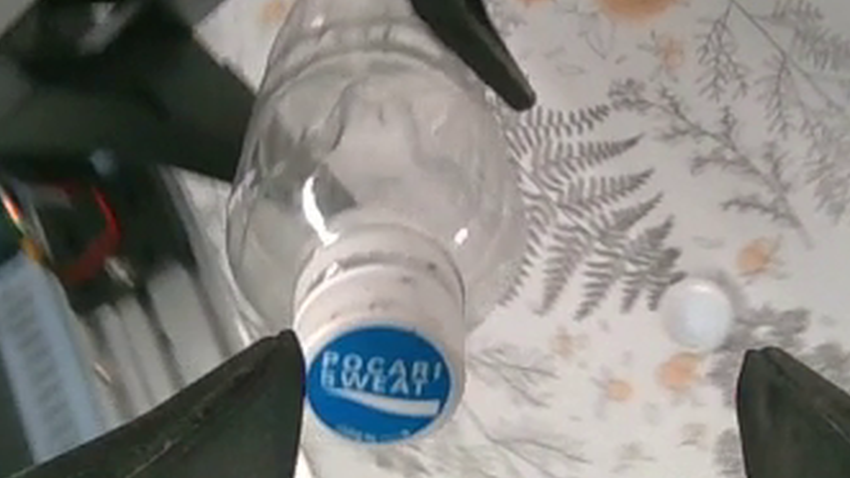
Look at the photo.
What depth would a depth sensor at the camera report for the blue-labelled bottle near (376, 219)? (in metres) 0.190
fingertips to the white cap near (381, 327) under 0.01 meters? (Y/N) N
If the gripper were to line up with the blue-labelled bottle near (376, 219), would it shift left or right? left
